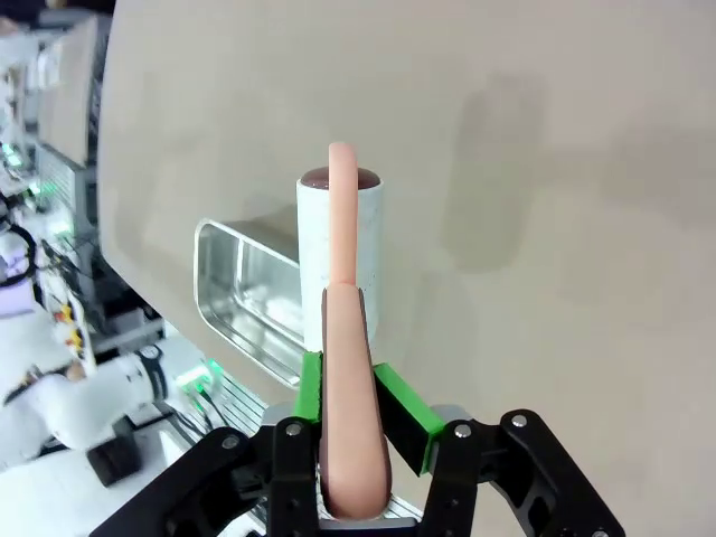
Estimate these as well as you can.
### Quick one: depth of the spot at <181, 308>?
Somewhere near 59.3cm.

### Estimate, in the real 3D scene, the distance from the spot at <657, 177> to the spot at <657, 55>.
8.4cm

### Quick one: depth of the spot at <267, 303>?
45.7cm.

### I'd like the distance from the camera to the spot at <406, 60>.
Somewhere near 29.4cm.

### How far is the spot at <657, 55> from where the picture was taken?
Roughly 18.5cm from the viewpoint.

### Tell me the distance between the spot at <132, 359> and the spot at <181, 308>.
Roughly 27.3cm.

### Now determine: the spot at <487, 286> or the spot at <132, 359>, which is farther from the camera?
That's the spot at <132, 359>.

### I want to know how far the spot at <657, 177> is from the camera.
I'd say 20.8cm.

